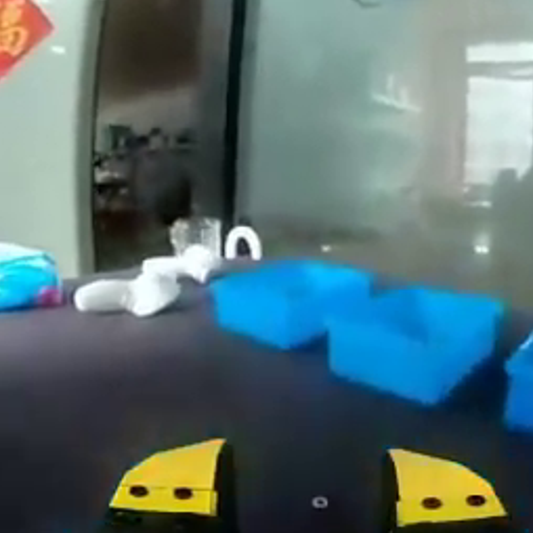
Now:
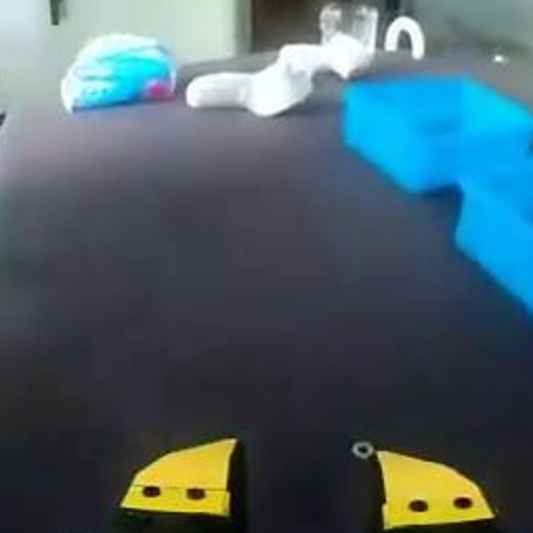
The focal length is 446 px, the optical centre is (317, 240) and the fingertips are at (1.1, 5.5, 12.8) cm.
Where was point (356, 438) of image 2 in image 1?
[313, 494]
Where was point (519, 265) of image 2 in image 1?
[387, 366]
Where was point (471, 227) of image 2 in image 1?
[340, 354]
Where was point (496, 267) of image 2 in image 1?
[369, 377]
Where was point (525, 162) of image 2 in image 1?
[372, 301]
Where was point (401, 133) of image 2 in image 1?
[269, 301]
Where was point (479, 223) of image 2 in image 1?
[346, 348]
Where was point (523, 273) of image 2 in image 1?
[392, 373]
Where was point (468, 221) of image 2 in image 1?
[337, 349]
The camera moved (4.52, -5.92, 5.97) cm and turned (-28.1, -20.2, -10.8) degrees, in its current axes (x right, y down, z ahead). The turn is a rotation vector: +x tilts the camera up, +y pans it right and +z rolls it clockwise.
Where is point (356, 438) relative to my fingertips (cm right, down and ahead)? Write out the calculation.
Match in image 1: (313, 494)
Lens distortion: too large to triangulate
Depth by eye ≈ 18.9 cm
Right of the camera ≈ 1.8 cm
Down from the camera ≈ 9.1 cm
Offset = (right, down, depth) - fingertips = (1.8, 9.1, 18.9) - (1.1, 5.5, 12.8) = (0.7, 3.6, 6.1) cm
Between the fingers? no
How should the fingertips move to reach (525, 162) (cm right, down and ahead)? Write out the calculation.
Match in image 1: (372, 301)
Lens distortion: too large to triangulate
Depth by eye ≈ 31.4 cm
Right of the camera ≈ 16.1 cm
Down from the camera ≈ -6.0 cm
Offset = (right, down, depth) - fingertips = (16.1, -6.0, 31.4) - (1.1, 5.5, 12.8) = (15.0, -11.5, 18.6) cm
Between the fingers? no
